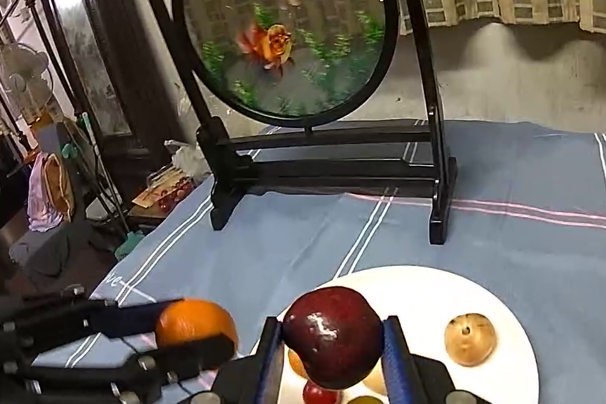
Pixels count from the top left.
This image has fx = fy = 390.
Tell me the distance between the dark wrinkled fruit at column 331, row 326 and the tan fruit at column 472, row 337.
Approximately 23.6 centimetres.
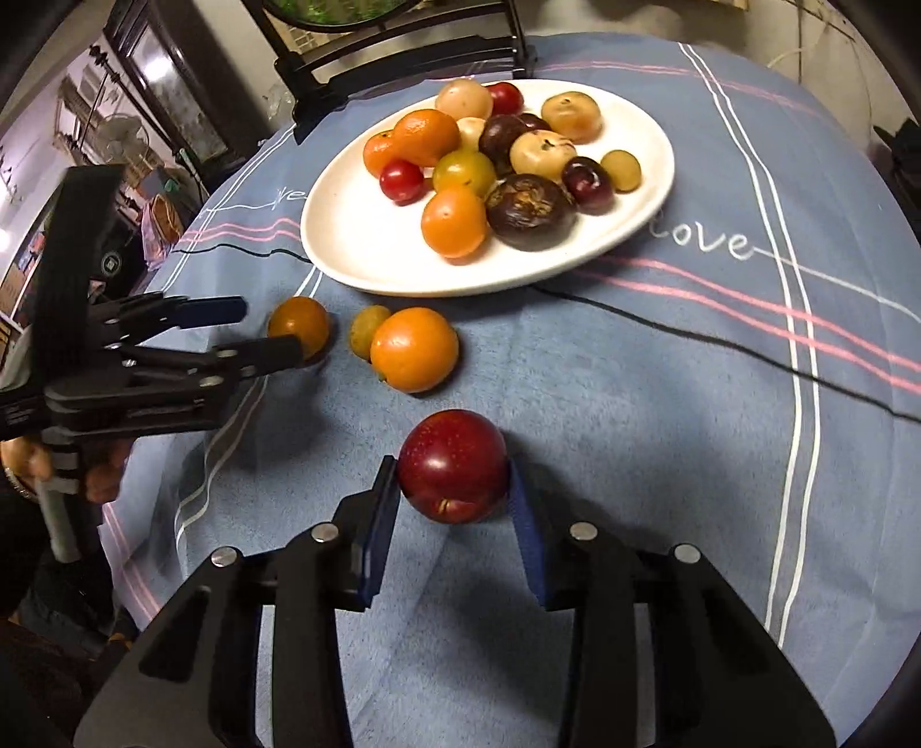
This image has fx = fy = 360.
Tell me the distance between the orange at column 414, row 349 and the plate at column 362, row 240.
Approximately 12.0 centimetres.
